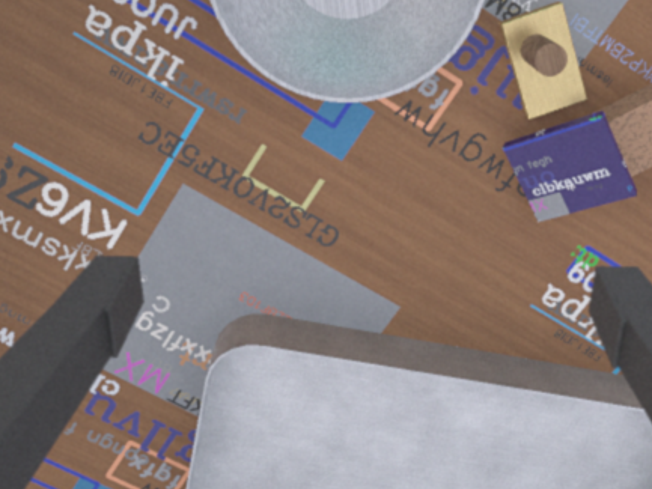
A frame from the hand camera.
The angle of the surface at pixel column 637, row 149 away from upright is 90°.
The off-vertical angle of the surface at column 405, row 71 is 35°.
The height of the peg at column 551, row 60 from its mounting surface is 4 centimeters.
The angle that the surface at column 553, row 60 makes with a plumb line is 90°.
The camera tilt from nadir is 24°.
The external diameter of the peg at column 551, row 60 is 2 centimeters.
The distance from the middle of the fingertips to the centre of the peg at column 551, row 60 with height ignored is 13 centimeters.
